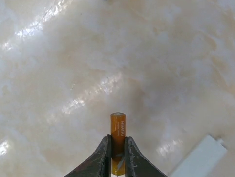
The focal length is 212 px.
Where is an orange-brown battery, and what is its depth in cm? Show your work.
Position in the image: (118, 123)
Opposite edges: (118, 112), (118, 175)
Apparent span = 175 - 112 = 63 px
Real span ≈ 4.3 cm
Distance = focal length × real span / apparent span = 212 × 4.3 / 63 = 14.5 cm
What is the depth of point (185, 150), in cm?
18.8
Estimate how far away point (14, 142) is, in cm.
19.8
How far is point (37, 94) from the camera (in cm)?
18.8
